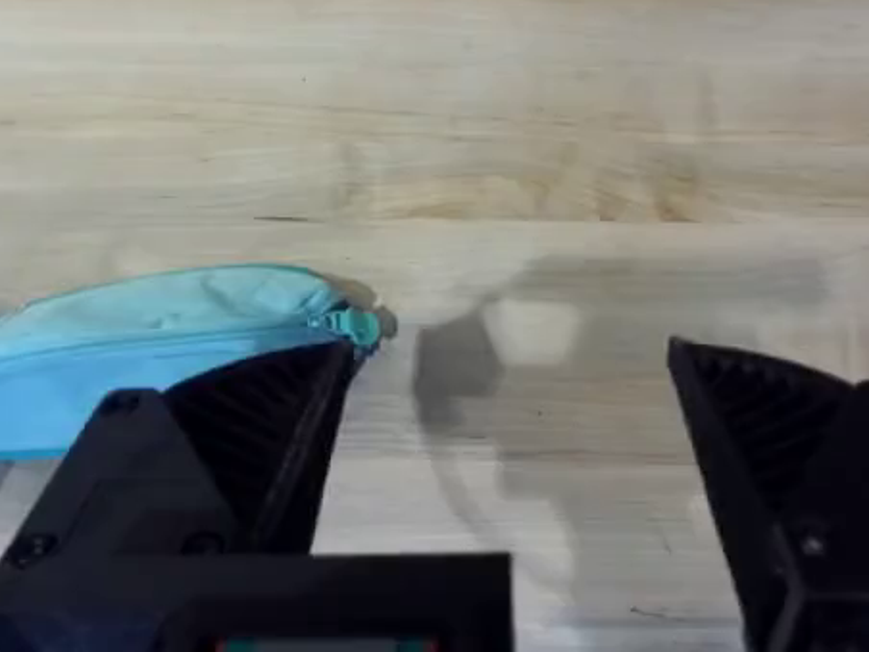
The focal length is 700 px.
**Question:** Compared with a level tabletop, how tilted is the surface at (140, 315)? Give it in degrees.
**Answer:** 48

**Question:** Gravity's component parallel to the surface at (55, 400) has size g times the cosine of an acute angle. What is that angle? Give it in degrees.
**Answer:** 53

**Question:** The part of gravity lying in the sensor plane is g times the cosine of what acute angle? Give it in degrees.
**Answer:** 83

